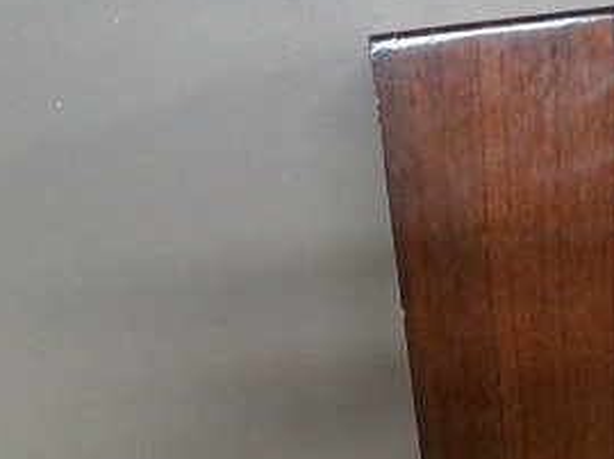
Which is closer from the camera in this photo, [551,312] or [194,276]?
[551,312]

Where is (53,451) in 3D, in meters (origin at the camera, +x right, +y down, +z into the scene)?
(-0.172, 0.152, 0.618)

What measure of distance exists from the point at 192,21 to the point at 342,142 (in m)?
0.118

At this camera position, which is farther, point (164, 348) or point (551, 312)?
point (164, 348)

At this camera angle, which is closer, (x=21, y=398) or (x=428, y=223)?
(x=428, y=223)

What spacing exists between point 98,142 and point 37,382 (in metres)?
0.170

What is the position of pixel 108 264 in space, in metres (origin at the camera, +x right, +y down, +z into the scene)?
(-0.128, 0.023, 0.591)

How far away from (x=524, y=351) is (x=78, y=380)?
1.145 feet

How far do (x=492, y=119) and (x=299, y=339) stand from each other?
0.924 feet

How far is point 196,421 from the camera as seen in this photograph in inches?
23.85

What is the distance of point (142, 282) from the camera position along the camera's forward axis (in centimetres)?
59.1

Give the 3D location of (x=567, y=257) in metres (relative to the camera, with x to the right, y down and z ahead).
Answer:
(0.107, 0.012, 0.353)

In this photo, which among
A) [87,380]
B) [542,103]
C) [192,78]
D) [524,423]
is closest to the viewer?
[542,103]

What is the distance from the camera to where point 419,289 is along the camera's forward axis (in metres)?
0.361

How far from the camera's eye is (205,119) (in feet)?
1.864

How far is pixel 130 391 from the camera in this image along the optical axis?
606 mm

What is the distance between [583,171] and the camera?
1.138 feet

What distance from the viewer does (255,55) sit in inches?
21.97

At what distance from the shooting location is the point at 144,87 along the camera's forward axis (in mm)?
568

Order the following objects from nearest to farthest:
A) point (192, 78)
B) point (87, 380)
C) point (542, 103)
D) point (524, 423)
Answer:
point (542, 103), point (524, 423), point (192, 78), point (87, 380)

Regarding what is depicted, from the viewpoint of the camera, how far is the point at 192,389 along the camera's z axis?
0.602 meters

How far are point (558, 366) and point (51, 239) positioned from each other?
1.173 feet

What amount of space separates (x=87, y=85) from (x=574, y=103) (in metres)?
0.335
